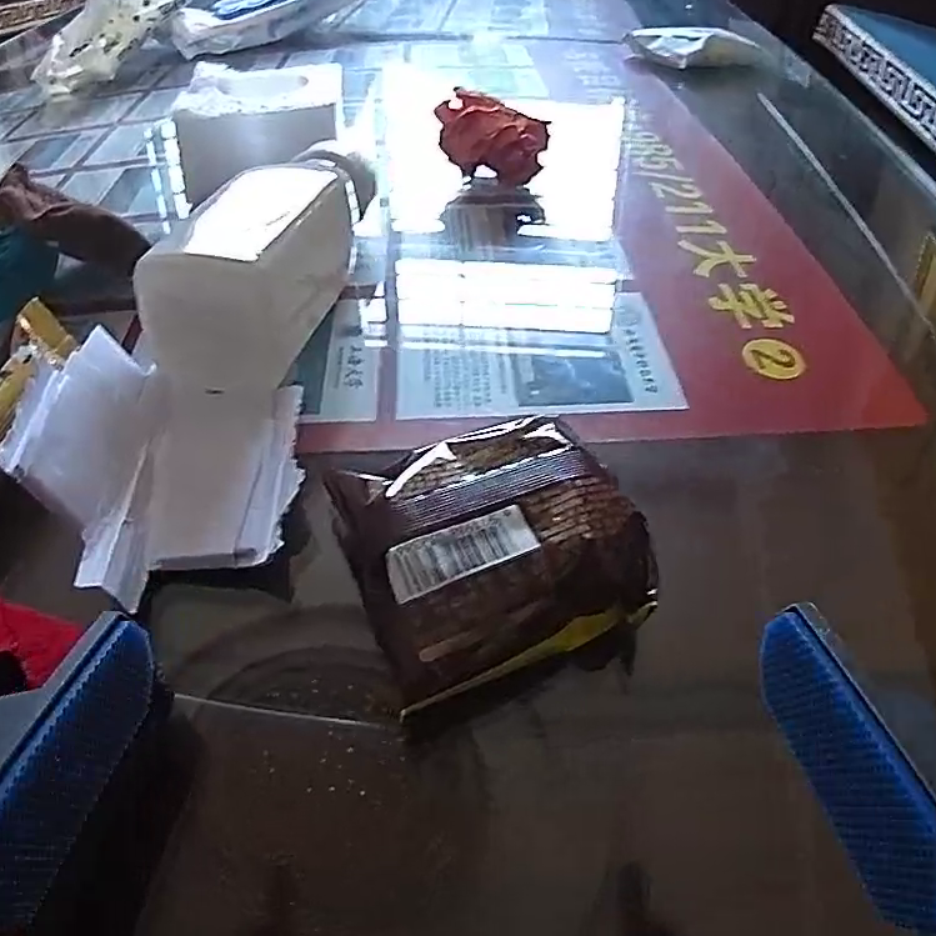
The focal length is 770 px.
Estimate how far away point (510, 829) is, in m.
0.149
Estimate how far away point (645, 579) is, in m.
0.175
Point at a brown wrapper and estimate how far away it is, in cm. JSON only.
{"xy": [500, 551], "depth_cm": 17.3}
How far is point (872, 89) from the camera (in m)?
1.139
